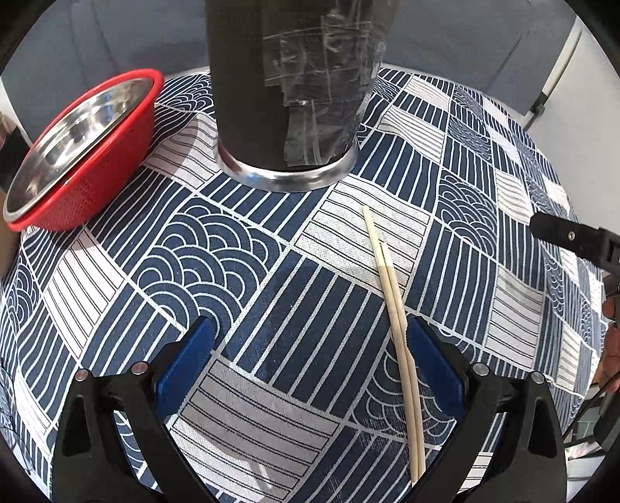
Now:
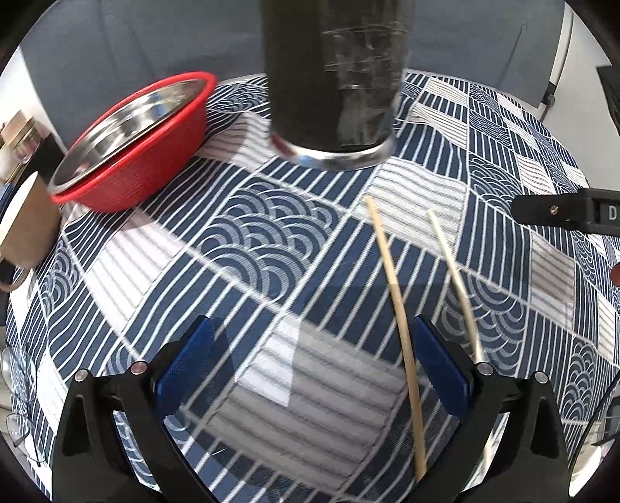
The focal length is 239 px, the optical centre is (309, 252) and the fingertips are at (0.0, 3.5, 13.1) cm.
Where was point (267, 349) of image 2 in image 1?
[204, 391]
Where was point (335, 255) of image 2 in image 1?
[271, 297]
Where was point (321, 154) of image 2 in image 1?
[267, 173]
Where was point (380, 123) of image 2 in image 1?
[335, 142]
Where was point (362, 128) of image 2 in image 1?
[313, 147]
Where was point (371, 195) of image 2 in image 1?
[318, 224]
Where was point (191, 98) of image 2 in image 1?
[138, 101]
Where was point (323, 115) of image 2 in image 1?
[267, 133]
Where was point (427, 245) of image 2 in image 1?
[375, 286]
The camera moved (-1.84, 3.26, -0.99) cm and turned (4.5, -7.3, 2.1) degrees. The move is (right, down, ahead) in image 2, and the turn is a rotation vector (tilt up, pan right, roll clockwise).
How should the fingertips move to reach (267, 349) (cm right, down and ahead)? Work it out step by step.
Same point in image 1: (204, 391)
Lens distortion: too large to triangulate
Estimated depth ≈ 10.9 cm
Right of the camera ≈ -2.0 cm
Down from the camera ≈ 4.8 cm
Offset = (right, down, depth) - fingertips = (-2.0, 4.8, 10.9) - (0.0, 3.5, 13.1) = (-2.0, 1.3, -2.2) cm
Would the fingertips close on that exact spot? maybe
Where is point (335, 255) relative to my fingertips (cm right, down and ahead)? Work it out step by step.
Same point in image 1: (271, 297)
Lens distortion: small
With the camera's turn undone = (271, 297) rotated by (-4.5, 7.3, -2.1) degrees = (303, 317)
Shift in y = 317 - 255 = 62 px
Pixels from centre = 317 - 252 = 65 px
Depth = (focal length * move down - pixels from centre * move ahead) / shift = (239 * 3.26 - 65 * (-0.99)) / 62 = (779.14 - (-64.35)) / 62 = 843.49 / 62 = 13.6 cm
Right of the camera = (x - centre x) * depth / focal length = (335 - 309) * 13.6 / 239 = 1.5 cm
Down from the camera = (y - centre y) * depth / focal length = (255 - 252) * 13.6 / 239 = 0.2 cm
Offset = (right, down, depth) - fingertips = (1.5, 0.2, 13.6) - (0.0, 3.5, 13.1) = (1.5, -3.3, 0.5) cm
Would the fingertips close on that exact spot? no
